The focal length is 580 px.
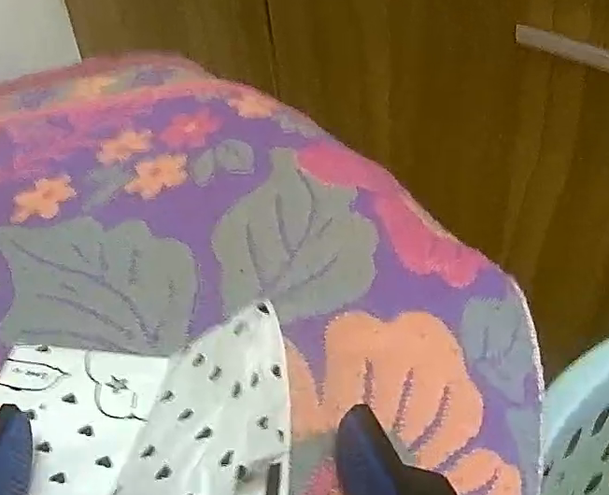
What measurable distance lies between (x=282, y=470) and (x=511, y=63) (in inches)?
11.72

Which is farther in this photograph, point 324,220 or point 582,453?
point 582,453

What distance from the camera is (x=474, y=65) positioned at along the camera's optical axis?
351mm

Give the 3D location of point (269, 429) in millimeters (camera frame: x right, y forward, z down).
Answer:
(-7, 125, 41)

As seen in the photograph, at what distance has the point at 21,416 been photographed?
0.345 ft

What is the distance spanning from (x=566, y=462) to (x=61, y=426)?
20.8 centimetres

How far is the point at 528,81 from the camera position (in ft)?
1.078

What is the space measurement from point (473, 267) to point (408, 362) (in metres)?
0.053

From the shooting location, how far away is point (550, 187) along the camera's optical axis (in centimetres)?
35.5

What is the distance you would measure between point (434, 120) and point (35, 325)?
0.317 metres

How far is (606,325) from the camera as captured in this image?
369 millimetres

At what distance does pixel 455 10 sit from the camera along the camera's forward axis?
33.6 centimetres

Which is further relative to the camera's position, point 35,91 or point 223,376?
point 35,91

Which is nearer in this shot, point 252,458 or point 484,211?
point 252,458

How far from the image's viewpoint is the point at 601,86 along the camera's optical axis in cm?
29.2

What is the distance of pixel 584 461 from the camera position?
0.238 meters

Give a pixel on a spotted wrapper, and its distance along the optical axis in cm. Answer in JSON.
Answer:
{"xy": [174, 473], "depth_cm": 11.4}

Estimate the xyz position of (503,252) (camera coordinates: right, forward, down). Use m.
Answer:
(0.150, 0.413, 0.002)
